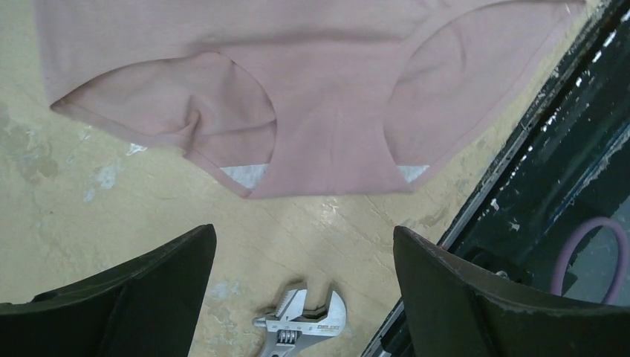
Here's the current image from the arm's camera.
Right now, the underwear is 11 cm from the gripper tips.
